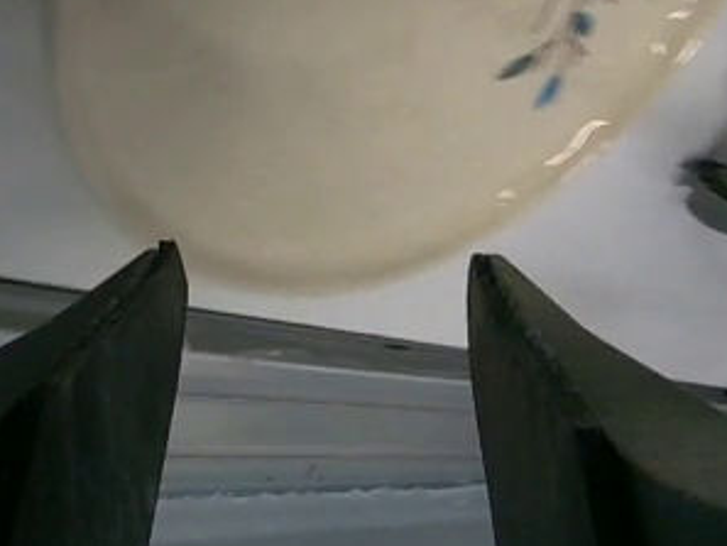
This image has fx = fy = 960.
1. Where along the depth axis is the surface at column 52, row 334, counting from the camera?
around 10.8cm
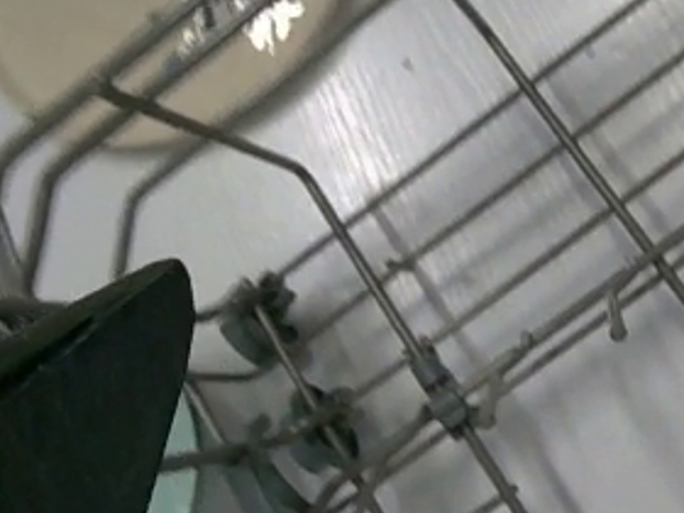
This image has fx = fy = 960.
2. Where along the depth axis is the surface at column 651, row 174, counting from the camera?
around 34.6cm
